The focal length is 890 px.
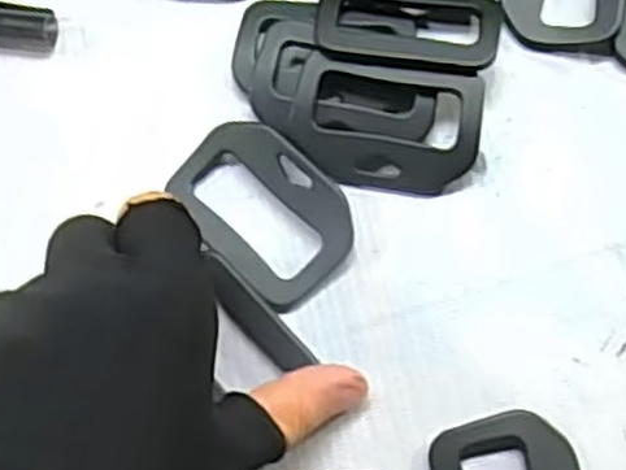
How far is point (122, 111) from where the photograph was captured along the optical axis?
0.30 m

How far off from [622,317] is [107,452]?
16.1 cm

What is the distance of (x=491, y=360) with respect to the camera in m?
0.27

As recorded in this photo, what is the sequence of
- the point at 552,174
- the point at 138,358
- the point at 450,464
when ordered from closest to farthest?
the point at 138,358, the point at 450,464, the point at 552,174

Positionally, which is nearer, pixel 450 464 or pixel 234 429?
pixel 234 429

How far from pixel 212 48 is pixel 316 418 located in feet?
0.45

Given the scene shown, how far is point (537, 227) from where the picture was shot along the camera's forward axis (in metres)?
0.28

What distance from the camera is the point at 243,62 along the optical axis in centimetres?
29.9

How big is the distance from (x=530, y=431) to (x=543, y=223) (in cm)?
6.6

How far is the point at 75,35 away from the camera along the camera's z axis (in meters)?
0.32

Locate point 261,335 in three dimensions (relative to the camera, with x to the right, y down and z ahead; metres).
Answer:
(-0.016, 0.031, 0.270)

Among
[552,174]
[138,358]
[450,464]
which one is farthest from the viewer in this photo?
[552,174]

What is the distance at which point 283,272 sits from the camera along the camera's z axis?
10.97 inches

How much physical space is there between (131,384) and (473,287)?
12.2cm

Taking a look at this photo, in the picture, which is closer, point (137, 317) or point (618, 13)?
point (137, 317)

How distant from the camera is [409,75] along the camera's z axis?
283 millimetres

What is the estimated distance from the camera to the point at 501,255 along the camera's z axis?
277 mm

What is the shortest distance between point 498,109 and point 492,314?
71 mm

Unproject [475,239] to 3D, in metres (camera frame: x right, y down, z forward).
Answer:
(0.052, 0.001, 0.280)

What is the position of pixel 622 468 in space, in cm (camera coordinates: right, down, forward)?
(9.1, 6.8, 25.5)

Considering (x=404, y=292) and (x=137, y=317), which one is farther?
(x=404, y=292)

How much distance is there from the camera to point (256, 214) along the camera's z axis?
0.29 metres

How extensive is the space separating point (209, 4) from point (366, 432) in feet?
0.52
